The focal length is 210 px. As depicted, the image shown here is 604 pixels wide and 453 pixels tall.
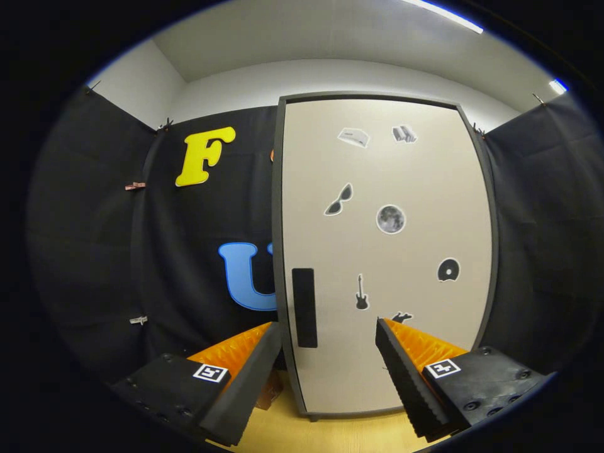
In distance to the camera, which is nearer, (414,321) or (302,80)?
(414,321)

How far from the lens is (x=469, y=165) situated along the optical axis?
0.841ft

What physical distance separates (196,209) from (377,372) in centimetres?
89.3

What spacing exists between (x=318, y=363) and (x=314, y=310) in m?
0.123

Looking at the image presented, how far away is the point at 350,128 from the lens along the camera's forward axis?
0.309m

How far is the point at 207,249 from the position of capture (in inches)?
30.84

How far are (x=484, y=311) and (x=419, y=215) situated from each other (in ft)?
0.792

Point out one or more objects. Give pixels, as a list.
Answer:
- white ceiling (321, 31)

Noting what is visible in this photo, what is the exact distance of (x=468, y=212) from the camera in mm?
251

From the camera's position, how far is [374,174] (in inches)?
11.47

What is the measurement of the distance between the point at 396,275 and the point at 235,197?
72.0 cm

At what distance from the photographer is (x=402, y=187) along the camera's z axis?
28.1cm

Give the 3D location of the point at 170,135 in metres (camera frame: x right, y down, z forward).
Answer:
(-0.780, -0.605, 0.906)

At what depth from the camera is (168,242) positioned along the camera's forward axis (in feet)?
2.563

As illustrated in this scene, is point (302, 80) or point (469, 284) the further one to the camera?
point (302, 80)

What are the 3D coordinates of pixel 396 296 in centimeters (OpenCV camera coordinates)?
(13.8, 11.8, 26.5)

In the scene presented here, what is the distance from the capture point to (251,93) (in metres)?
0.966
